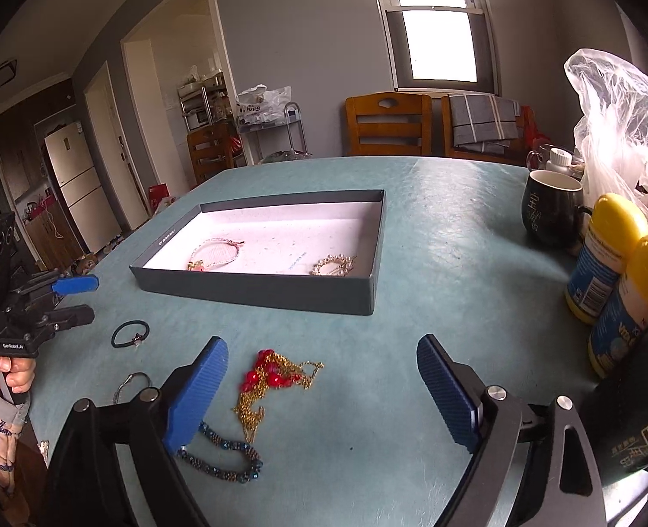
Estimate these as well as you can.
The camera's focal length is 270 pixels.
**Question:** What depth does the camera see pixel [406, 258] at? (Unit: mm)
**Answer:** 266 mm.

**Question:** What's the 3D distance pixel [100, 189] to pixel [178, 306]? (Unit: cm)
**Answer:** 355.8 cm.

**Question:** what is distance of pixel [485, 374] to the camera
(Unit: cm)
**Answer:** 14.7 cm.

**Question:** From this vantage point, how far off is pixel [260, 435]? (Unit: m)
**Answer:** 0.141 m.

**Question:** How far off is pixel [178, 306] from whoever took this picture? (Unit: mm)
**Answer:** 260 mm.

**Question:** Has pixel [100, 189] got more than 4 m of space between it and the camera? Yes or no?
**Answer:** No.

